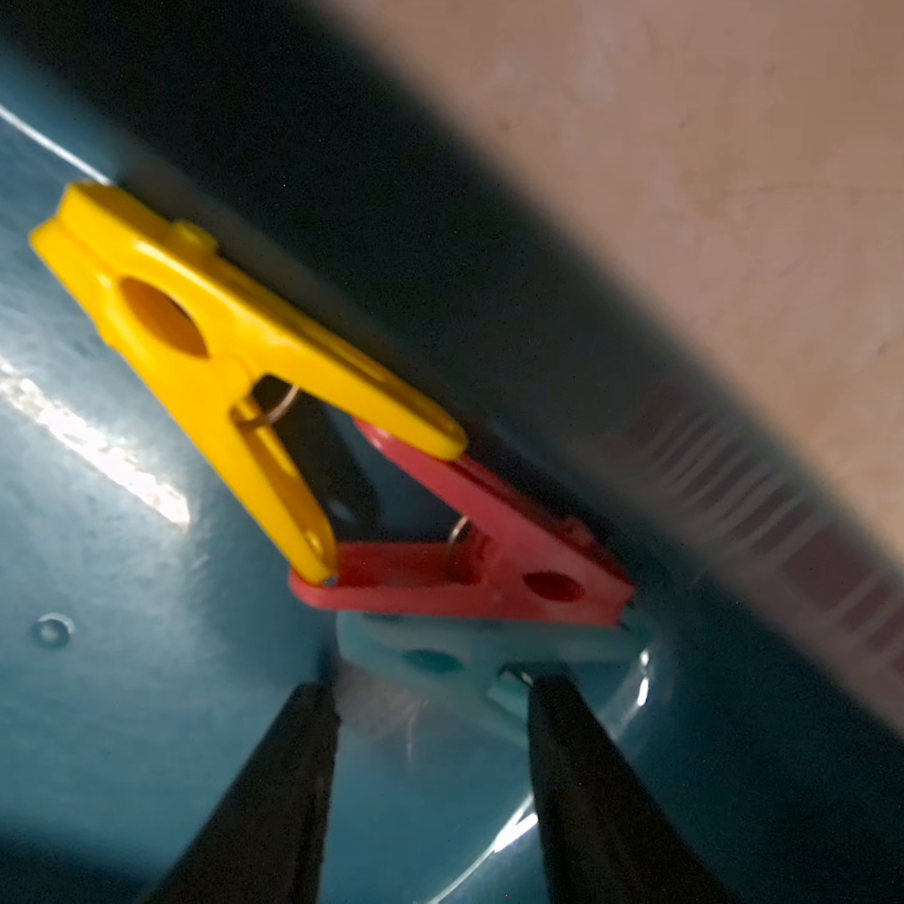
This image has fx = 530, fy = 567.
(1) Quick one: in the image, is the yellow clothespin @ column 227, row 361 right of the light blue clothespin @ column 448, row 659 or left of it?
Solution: left
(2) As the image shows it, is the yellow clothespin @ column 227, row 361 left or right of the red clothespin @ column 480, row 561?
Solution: left
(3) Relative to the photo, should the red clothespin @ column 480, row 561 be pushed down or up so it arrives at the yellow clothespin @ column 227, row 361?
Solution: up
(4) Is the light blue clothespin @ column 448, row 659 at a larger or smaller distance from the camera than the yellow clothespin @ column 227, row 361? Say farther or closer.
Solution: farther
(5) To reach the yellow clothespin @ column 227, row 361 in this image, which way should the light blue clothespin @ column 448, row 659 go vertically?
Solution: up
